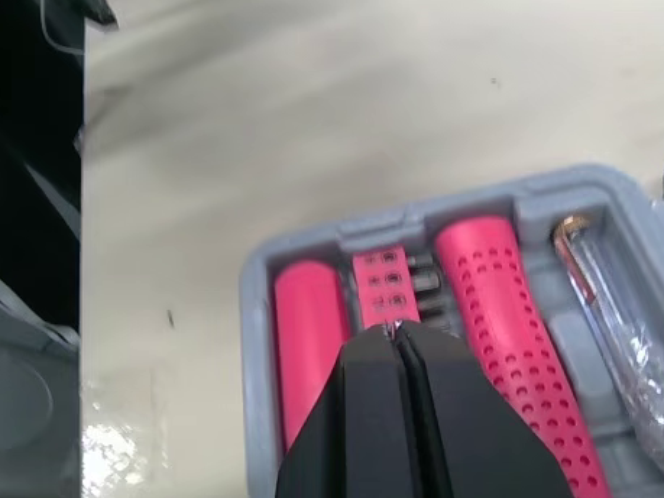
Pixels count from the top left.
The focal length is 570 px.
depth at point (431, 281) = 6.6 in
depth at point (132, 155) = 9.9 in
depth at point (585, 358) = 5.7 in
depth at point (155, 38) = 12.0 in
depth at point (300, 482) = 2.4 in
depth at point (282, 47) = 10.8 in
